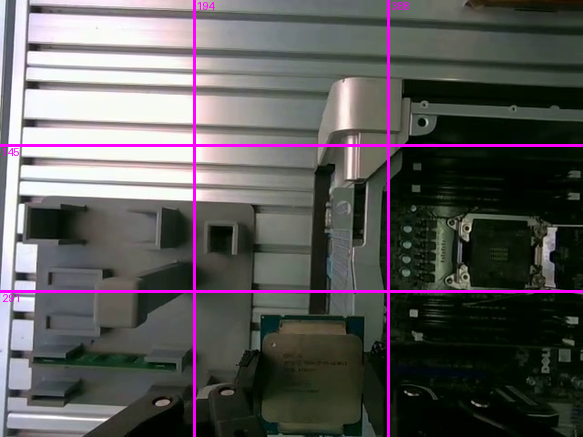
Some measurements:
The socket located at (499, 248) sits 344 millimetres from the camera.
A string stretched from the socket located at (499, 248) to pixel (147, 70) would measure 395 millimetres.
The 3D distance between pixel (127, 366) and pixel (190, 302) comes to 80 millimetres.
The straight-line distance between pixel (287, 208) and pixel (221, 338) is 145 millimetres.
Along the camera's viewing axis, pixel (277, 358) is 153 millimetres out.
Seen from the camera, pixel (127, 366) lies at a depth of 333 millimetres.
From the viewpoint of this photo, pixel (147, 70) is 372 millimetres away.
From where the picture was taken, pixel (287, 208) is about 368 millimetres away.
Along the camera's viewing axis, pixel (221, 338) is 361 millimetres out.
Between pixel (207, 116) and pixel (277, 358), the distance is 285 millimetres.
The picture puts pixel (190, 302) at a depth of 361 millimetres.
